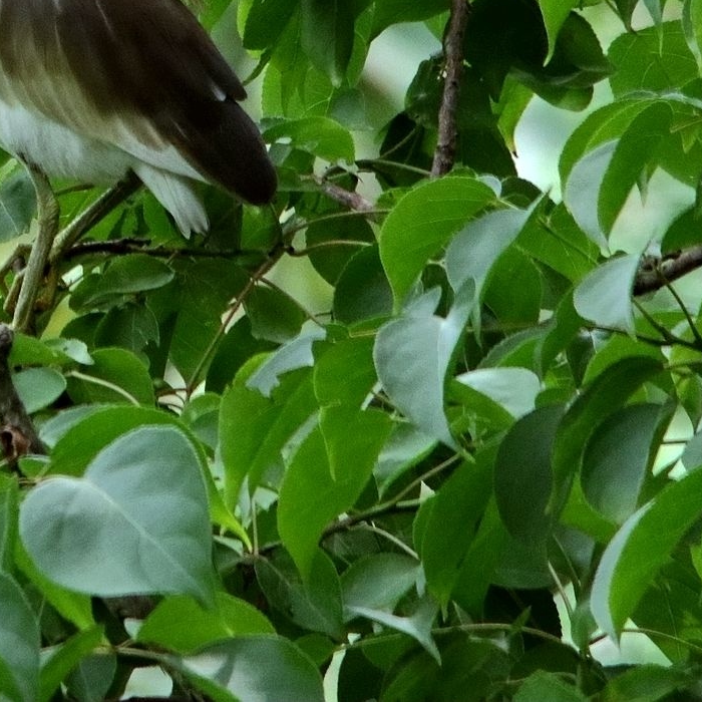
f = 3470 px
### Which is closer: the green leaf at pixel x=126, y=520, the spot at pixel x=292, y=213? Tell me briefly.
The green leaf at pixel x=126, y=520 is closer.

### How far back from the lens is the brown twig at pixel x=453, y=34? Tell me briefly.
The depth is 1.50 m.

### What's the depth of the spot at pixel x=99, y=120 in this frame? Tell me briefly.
It's roughly 1.70 m from the lens.

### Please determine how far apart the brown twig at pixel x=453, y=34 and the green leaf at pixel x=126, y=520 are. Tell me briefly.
Roughly 0.35 m.

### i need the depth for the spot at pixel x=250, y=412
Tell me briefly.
The camera is 1.34 m from the spot at pixel x=250, y=412.

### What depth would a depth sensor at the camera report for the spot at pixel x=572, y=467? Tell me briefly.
Roughly 1.30 m from the viewpoint.

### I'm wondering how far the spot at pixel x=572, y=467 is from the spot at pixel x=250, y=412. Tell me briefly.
Around 0.12 m, point to point.

